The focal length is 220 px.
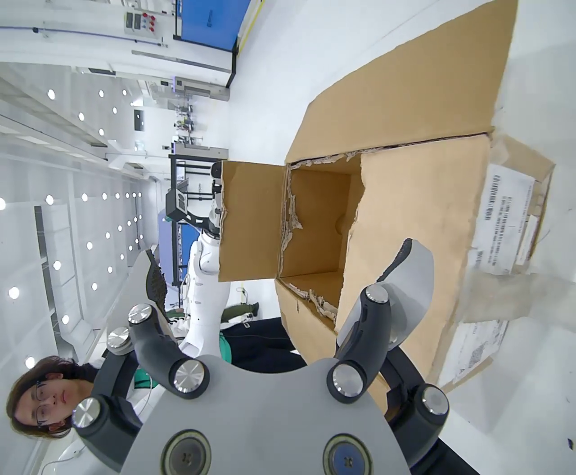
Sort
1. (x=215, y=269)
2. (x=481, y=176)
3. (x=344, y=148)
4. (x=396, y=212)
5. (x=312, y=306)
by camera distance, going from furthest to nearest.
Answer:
(x=215, y=269)
(x=312, y=306)
(x=344, y=148)
(x=396, y=212)
(x=481, y=176)

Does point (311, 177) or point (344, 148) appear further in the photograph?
point (311, 177)

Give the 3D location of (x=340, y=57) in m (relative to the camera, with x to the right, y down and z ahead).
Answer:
(0.462, -1.233, 1.461)

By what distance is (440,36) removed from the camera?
0.538 feet

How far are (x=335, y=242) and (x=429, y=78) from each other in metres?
0.349

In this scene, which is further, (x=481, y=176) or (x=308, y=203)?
(x=308, y=203)

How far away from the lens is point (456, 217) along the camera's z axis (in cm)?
15.2

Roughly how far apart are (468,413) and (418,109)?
397 millimetres

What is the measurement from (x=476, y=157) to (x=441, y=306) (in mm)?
114

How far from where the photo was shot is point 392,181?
198 mm

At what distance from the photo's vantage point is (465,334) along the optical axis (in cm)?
17.0

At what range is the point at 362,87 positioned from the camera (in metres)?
0.246

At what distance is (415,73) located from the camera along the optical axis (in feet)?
0.595

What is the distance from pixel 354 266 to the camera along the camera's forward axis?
0.248 metres

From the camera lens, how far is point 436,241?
165 millimetres

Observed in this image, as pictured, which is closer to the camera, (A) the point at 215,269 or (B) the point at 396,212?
(B) the point at 396,212

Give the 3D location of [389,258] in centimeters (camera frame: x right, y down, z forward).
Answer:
(10.9, 2.7, 20.4)

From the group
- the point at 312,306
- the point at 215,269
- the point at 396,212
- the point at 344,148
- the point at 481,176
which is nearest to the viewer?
the point at 481,176

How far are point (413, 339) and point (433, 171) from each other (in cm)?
14.5

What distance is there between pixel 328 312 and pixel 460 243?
219 mm

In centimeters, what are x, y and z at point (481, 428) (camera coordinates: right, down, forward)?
(27.8, 26.3, 24.8)

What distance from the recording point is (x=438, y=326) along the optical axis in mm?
164

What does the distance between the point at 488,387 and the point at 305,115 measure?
48.1 cm
